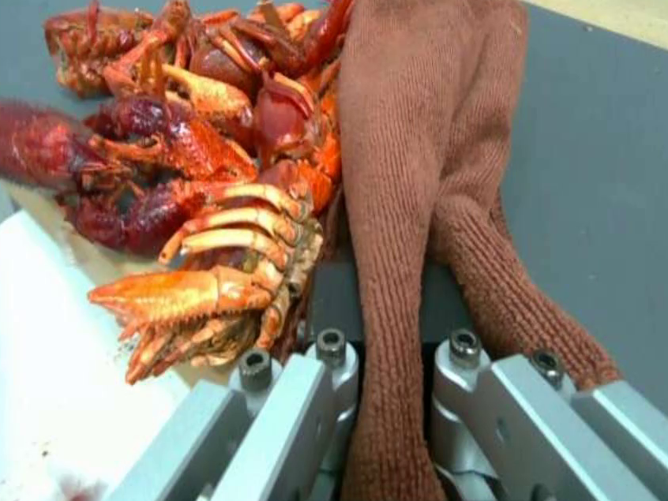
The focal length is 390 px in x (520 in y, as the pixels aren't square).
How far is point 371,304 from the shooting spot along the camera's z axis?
0.316 ft

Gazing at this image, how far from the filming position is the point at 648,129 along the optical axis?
0.711 feet

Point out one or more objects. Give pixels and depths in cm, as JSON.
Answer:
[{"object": "rust-brown towel", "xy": [425, 154], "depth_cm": 12.0}]

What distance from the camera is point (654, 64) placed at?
28.1 centimetres

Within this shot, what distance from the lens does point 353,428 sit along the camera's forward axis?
9.1cm

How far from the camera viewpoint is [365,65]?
151mm

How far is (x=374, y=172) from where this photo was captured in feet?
0.38

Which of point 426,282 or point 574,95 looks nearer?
point 426,282

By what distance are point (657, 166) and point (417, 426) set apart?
0.19 metres

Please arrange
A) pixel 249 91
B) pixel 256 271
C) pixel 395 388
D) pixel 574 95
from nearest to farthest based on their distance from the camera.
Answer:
pixel 395 388 → pixel 256 271 → pixel 249 91 → pixel 574 95

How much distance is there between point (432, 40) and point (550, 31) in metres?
0.22

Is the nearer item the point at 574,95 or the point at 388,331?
the point at 388,331

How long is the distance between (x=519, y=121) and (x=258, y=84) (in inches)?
5.53

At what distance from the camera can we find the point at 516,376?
71mm

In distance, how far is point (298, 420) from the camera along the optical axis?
67 millimetres

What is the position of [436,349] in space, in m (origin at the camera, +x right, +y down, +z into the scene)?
(0.025, 0.018, 0.093)

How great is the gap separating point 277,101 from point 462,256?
0.291 ft

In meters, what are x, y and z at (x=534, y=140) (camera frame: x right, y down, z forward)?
(0.105, -0.043, 0.197)
